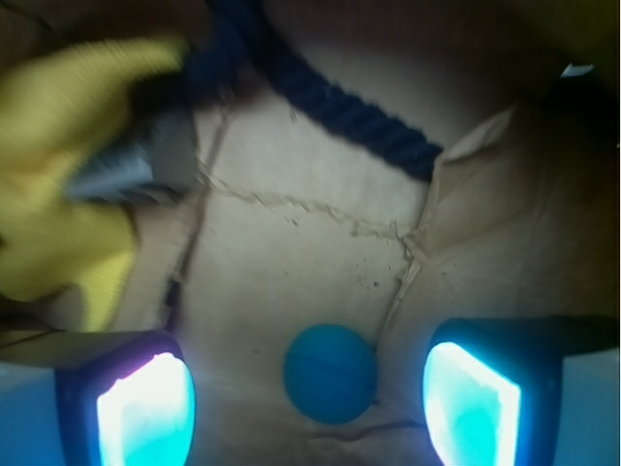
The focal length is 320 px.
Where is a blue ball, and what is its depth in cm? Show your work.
Position in the image: (330, 373)
Edge pixels: (329, 324), (329, 423)
Size in pixels = 423 − 324 = 99 px
Actual size ≈ 3.9 cm
Distance = focal length × actual size / size in pixels = 320 × 3.9 / 99 = 12.6 cm
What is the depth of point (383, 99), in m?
0.14
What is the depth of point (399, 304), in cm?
14.7
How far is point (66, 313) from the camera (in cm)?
16.4
